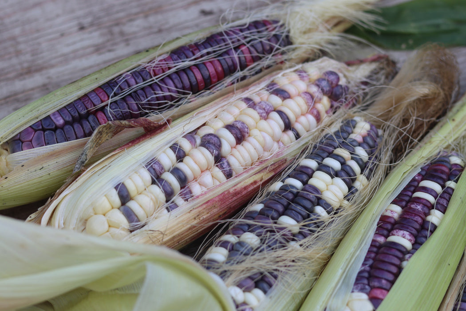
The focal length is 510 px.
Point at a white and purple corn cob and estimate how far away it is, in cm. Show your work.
Location: (159, 82)
Endpoints: (8, 148), (282, 31)
Span in the image = sqrt((282 - 8)**2 + (148 - 31)**2) = 298 px
True span ~ 16.0 cm
Distance from the camera = focal length * true span / span in the image = 510 * 16.0 / 298 = 27.4 cm
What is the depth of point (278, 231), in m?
0.217
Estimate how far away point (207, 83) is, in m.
0.280
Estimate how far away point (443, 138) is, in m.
0.256
